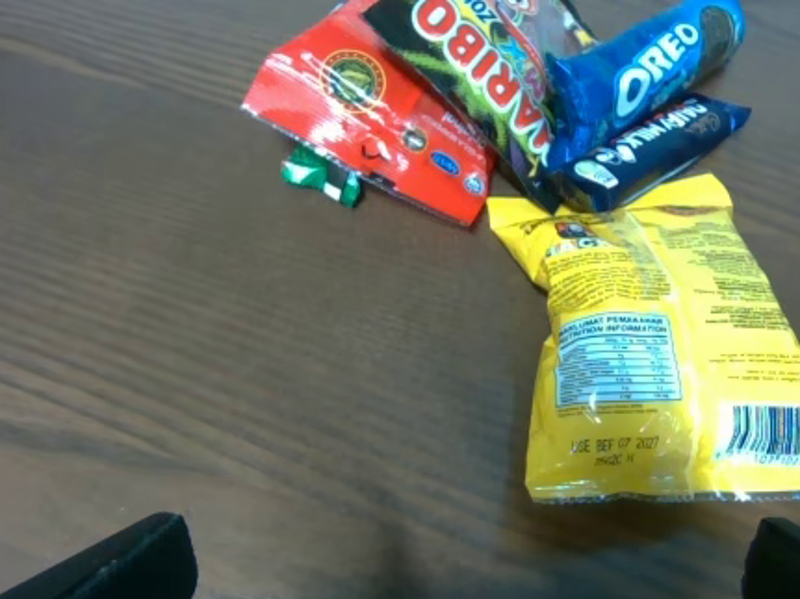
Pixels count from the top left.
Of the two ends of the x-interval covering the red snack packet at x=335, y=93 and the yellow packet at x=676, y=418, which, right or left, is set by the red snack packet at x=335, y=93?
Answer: left
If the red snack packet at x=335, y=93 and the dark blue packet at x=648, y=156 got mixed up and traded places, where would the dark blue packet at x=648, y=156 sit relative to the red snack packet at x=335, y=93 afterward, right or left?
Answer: left
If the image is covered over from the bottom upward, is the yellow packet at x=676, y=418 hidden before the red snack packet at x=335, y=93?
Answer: yes
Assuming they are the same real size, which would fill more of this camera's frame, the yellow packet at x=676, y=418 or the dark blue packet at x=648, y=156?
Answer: the yellow packet
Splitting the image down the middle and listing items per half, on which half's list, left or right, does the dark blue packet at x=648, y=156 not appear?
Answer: left
